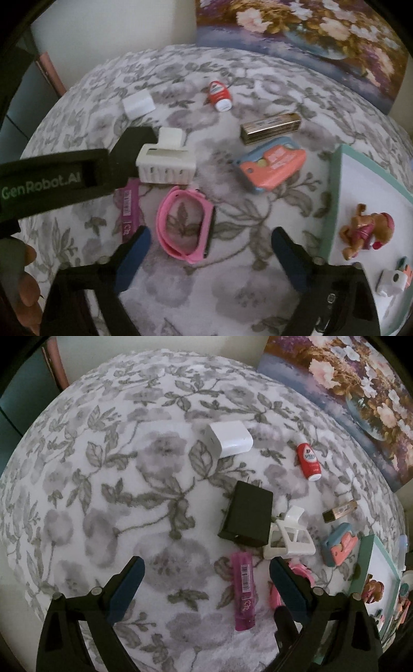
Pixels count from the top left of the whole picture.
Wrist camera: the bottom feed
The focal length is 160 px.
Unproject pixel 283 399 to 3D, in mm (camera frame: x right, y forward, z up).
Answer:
(161, 236, 238)

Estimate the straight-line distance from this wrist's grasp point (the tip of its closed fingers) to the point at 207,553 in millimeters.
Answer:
18

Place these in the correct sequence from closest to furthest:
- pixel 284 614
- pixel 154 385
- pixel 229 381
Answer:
pixel 284 614, pixel 154 385, pixel 229 381

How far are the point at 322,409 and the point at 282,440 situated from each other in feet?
0.819

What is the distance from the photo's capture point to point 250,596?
131mm

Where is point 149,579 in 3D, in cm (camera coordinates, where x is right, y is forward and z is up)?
(-5.4, 13.6, -6.3)

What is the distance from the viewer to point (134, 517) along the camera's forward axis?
0.492 ft

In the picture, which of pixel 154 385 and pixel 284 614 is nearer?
pixel 284 614

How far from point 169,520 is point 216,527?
0.047 meters

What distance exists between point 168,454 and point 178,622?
180 millimetres

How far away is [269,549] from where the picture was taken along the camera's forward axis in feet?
0.457

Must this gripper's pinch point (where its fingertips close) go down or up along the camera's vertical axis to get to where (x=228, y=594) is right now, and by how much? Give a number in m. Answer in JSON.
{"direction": "down", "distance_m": 0.043}

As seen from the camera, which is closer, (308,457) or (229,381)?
(308,457)

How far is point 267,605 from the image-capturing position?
13.9cm

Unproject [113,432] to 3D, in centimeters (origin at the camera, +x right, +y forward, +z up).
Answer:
(-13.1, 17.5, 11.5)

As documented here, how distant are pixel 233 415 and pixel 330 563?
0.795 feet

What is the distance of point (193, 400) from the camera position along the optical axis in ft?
0.668

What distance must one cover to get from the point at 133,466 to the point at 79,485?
79 millimetres

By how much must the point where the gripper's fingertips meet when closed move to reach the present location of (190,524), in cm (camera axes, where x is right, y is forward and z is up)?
(-1.5, 2.3, 2.4)

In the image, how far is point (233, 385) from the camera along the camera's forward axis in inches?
8.96

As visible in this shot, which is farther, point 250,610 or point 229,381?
point 229,381

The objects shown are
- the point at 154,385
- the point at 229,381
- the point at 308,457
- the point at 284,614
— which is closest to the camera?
the point at 284,614

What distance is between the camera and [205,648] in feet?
0.395

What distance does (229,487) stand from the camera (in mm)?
168

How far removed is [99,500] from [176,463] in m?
0.099

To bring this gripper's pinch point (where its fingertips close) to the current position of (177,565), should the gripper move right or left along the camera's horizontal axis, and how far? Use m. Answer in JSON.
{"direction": "left", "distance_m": 0.027}

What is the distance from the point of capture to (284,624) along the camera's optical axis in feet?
0.314
